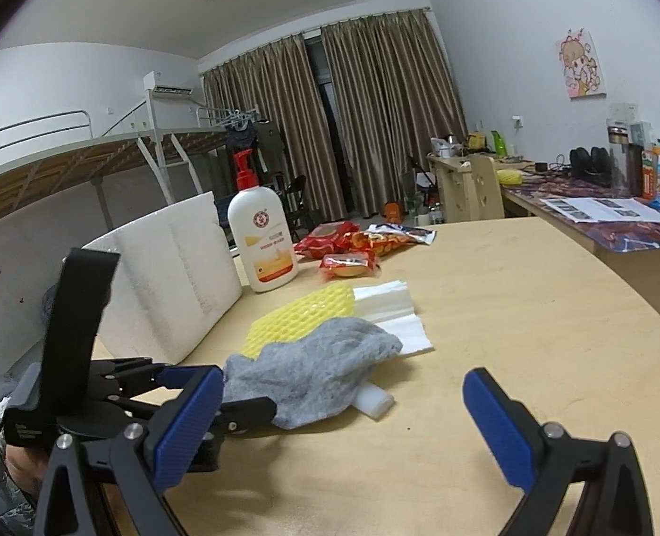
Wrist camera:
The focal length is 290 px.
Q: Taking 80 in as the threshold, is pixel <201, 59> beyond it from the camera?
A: Yep.
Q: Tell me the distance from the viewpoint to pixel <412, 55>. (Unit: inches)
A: Roughly 105.5 in.
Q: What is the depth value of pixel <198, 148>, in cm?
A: Roughly 293.5 cm.
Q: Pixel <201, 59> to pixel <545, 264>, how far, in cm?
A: Roughly 482.8 cm.
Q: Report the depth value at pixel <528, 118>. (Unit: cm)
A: Roughly 128.8 cm.
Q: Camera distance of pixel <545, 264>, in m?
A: Roughly 0.289 m.
